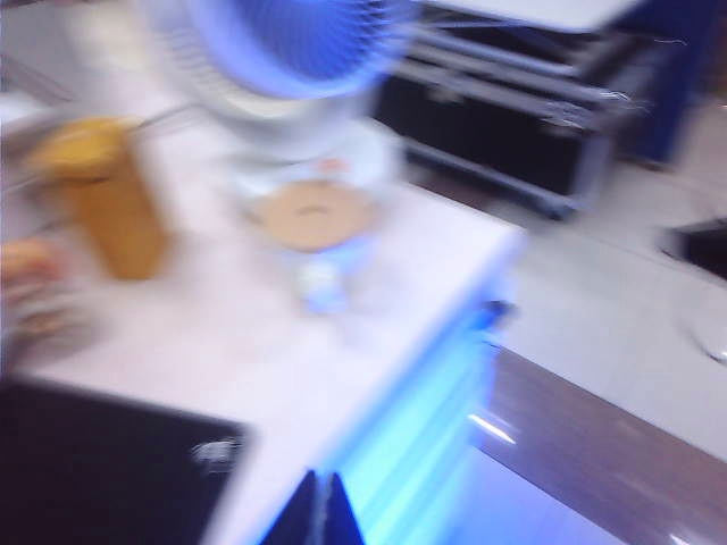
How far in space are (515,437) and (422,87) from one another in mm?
1190

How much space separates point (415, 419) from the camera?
49.8 centimetres

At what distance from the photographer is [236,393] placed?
0.407 metres

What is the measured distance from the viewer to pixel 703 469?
112.0 centimetres

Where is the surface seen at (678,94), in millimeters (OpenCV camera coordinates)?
(1048, -615, 1776)

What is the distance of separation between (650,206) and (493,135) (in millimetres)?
638

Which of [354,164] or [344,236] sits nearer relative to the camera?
[344,236]

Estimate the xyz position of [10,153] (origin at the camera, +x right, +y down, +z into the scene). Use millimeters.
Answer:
(-357, -118, 509)

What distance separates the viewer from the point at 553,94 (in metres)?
1.511

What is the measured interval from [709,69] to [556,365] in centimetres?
114.9

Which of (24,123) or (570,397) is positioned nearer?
(24,123)

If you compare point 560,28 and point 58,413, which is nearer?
point 58,413

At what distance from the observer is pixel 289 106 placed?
1.786 ft

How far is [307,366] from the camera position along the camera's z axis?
42.7cm

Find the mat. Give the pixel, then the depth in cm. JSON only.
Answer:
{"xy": [102, 477], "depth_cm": 35.5}

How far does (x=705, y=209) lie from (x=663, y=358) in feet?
2.569

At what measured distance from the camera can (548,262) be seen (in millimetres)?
1637

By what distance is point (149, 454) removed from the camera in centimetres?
36.7
